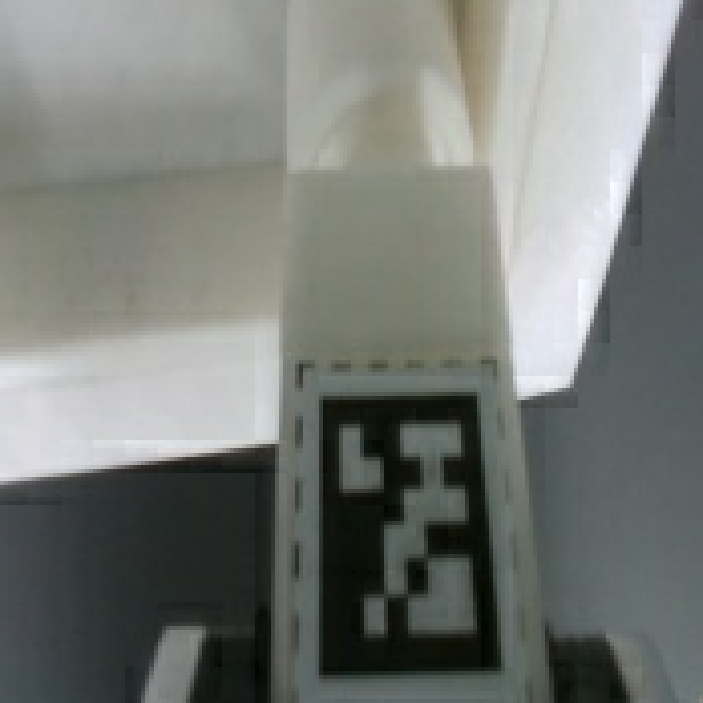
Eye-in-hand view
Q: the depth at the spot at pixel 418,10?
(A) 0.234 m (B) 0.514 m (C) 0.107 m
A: C
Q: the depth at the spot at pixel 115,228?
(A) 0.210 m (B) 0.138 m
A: B
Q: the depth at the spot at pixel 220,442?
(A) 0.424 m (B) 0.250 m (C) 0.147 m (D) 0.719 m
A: C
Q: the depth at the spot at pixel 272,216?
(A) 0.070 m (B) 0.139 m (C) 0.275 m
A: B
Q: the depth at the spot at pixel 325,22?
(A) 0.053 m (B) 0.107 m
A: B
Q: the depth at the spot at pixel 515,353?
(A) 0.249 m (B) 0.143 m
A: B
